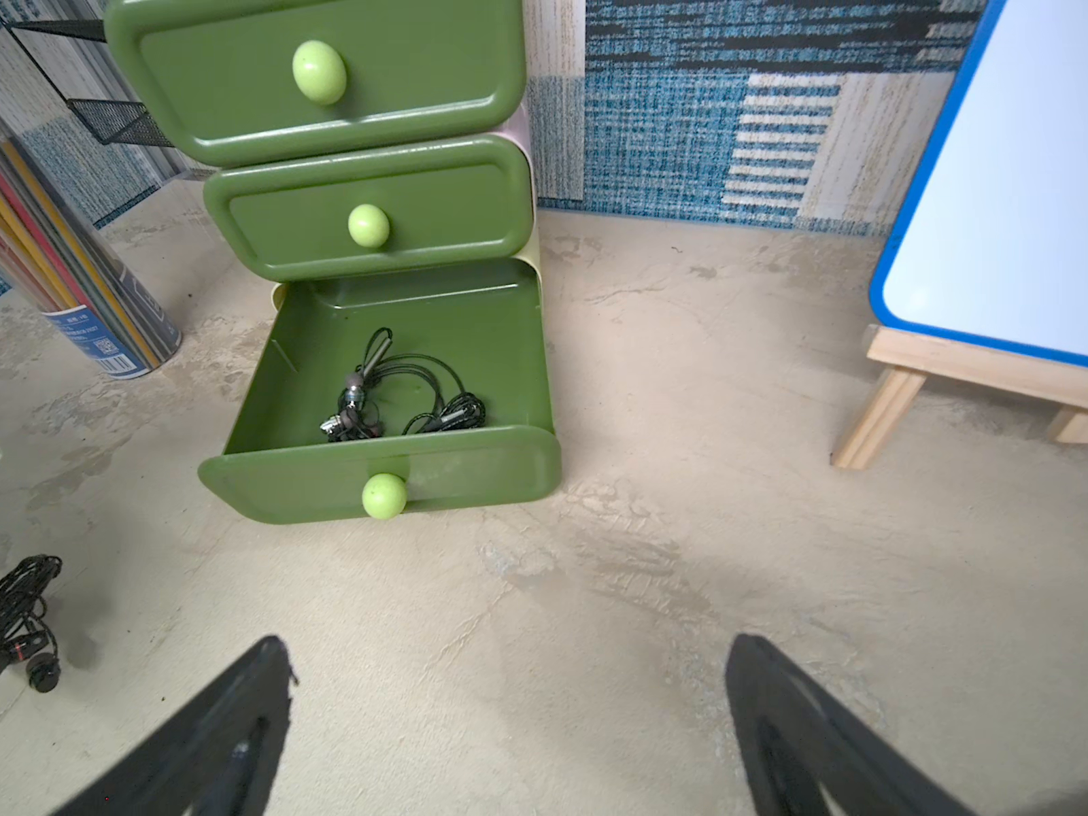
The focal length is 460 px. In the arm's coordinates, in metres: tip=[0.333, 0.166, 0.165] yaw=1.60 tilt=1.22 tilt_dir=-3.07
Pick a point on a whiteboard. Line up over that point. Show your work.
Whiteboard: at (1028, 247)
Spot straight below the gripper: (549, 774)
Gap right in the image: about 0.216 m
Gap up in the image: about 0.151 m
Image right, in the arm's axes = (cos(yaw), sin(yaw)) = (cos(1.60), sin(1.60)) = (-0.029, 1.000)
Image up, in the arm's axes = (-sin(yaw), cos(yaw)) = (-1.000, -0.029)
Move = gap right * image right + gap up * image up = 0.216 * (-0.029, 1.000) + 0.151 * (-1.000, -0.029) = (-0.157, 0.212) m
New position = tip + move = (0.333, 0.166) + (-0.157, 0.212) = (0.176, 0.378) m
Distance to move = sqrt((-0.157)^2 + 0.212^2) = 0.264 m
Lined up before moving (within 0.02 m)? 0.264 >= 0.02, so no
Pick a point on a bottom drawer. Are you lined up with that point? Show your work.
Bottom drawer: at (461, 313)
Spot straight below the gripper: (549, 774)
Gap right in the image: about -0.061 m
Gap up in the image: about 0.300 m
Image right, in the arm's axes = (cos(yaw), sin(yaw)) = (cos(1.60), sin(1.60)) = (-0.029, 1.000)
Image up, in the arm's axes = (-sin(yaw), cos(yaw)) = (-1.000, -0.029)
Move = gap right * image right + gap up * image up = -0.061 * (-0.029, 1.000) + 0.300 * (-1.000, -0.029) = (-0.298, -0.070) m
New position = tip + move = (0.333, 0.166) + (-0.298, -0.070) = (0.035, 0.096) m
Distance to move = sqrt((-0.298)^2 + (-0.070)^2) = 0.306 m
Lined up (within 0.02 m)? 0.306 >= 0.02, so no
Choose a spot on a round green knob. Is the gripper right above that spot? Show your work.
Round green knob: at (316, 63)
Spot straight below the gripper: (549, 774)
Gap right in the image: about -0.089 m
Gap up in the image: about 0.231 m
Image right, in the arm's axes = (cos(yaw), sin(yaw)) = (cos(1.60), sin(1.60)) = (-0.029, 1.000)
Image up, in the arm's axes = (-sin(yaw), cos(yaw)) = (-1.000, -0.029)
Move = gap right * image right + gap up * image up = -0.089 * (-0.029, 1.000) + 0.231 * (-1.000, -0.029) = (-0.228, -0.096) m
New position = tip + move = (0.333, 0.166) + (-0.228, -0.096) = (0.105, 0.070) m
Distance to move = sqrt((-0.228)^2 + (-0.096)^2) = 0.247 m
Lined up (within 0.02 m)? 0.247 >= 0.02, so no
